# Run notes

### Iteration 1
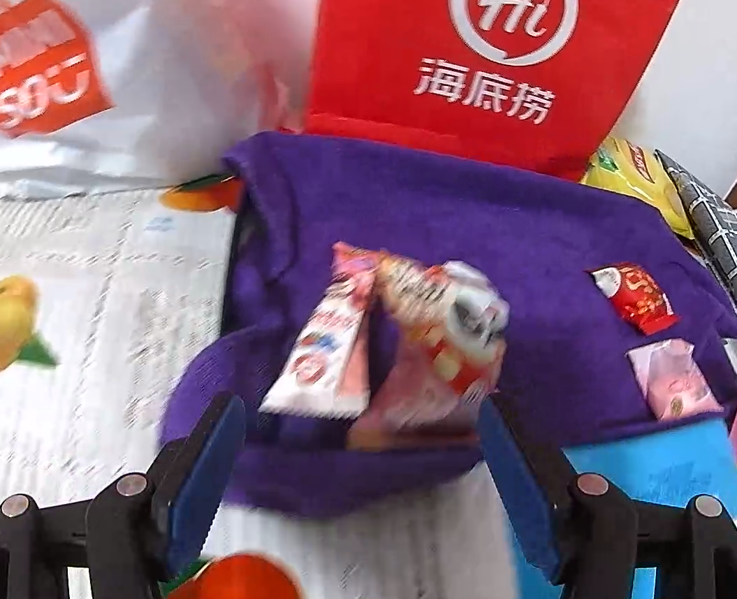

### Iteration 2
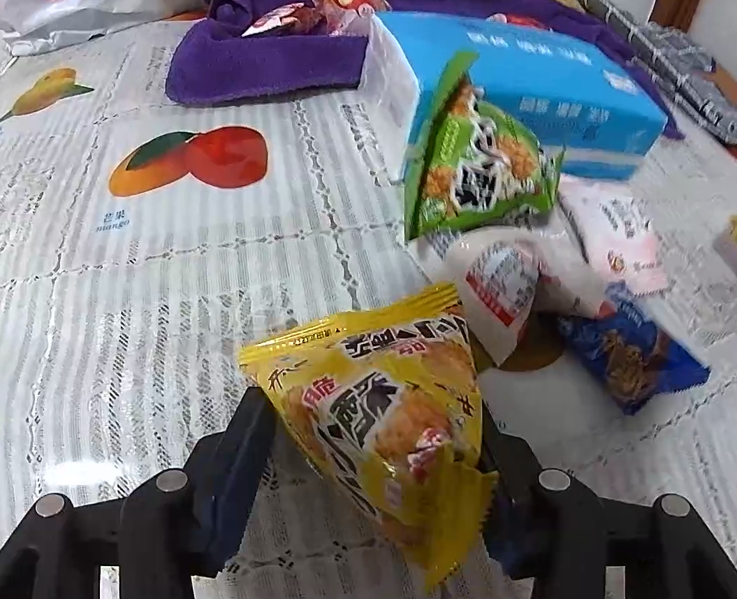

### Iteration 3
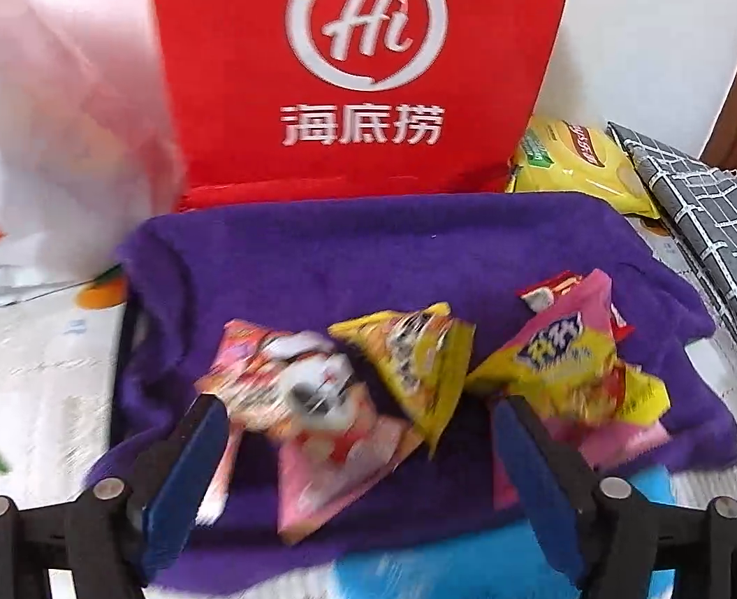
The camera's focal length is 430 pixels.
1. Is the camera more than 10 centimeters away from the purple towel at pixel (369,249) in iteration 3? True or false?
true
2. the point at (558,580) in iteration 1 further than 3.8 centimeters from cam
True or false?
true
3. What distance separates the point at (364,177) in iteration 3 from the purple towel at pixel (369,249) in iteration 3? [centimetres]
Around 4.9 centimeters.
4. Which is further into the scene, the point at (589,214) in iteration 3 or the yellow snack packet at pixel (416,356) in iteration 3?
My answer is the point at (589,214) in iteration 3.
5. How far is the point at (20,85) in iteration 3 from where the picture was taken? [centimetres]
About 14.6 centimeters from the camera.
